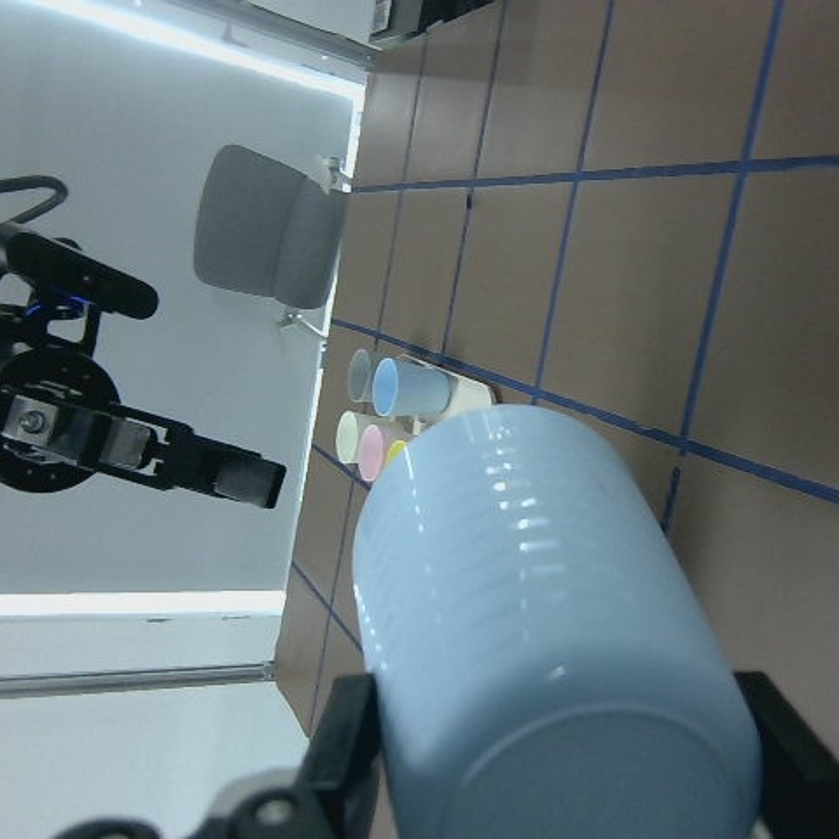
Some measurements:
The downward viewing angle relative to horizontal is 26 degrees.
